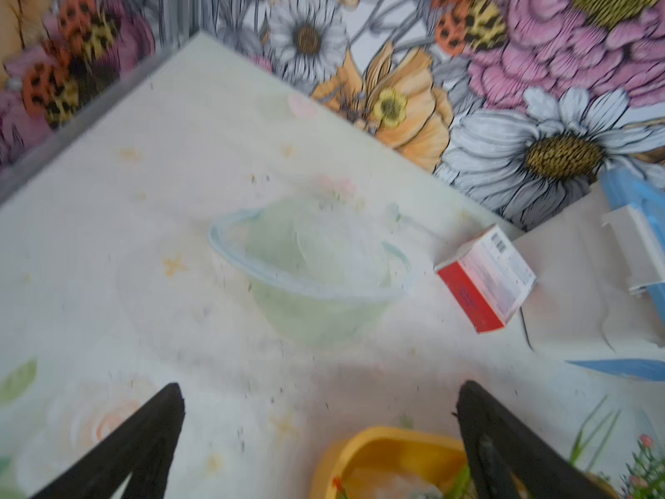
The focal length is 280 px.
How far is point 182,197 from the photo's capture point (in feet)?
1.02

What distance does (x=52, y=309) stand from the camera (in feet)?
0.76

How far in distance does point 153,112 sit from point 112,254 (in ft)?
0.60

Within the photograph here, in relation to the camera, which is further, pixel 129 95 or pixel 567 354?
pixel 567 354

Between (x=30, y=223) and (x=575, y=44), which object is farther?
(x=575, y=44)

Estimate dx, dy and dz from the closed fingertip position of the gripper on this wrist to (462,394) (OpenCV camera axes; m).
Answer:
(0.049, 0.000, 0.005)

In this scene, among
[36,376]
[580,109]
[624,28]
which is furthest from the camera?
[580,109]

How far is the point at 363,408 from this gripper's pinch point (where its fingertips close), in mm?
238

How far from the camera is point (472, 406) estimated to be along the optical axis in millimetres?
94

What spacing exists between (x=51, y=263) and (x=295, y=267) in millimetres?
225

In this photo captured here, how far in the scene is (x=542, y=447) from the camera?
7.2 centimetres

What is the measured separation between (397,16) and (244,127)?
257 millimetres

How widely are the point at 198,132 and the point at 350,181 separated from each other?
218mm

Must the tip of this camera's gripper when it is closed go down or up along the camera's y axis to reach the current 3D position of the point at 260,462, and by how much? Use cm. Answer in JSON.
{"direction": "down", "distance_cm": 12.7}

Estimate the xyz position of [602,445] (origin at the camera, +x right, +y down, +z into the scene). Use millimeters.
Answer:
(396, 268, 431)

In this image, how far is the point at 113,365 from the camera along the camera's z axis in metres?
0.23

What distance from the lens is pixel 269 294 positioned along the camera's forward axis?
0.31 metres

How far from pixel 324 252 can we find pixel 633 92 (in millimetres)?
455

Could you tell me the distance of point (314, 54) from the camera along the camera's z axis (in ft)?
1.46

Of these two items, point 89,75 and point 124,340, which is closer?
point 124,340

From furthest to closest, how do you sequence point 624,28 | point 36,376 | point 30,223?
point 624,28, point 30,223, point 36,376

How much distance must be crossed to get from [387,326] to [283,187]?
215 millimetres

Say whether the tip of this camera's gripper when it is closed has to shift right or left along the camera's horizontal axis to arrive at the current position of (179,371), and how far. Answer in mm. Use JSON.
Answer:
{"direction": "left", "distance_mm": 134}

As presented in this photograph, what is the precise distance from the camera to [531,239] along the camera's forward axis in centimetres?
47.6

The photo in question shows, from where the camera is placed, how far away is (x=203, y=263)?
0.29 m

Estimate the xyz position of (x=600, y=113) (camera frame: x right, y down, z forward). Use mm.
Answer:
(383, -182, 406)

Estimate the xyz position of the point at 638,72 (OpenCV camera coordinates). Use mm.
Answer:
(388, -210, 361)
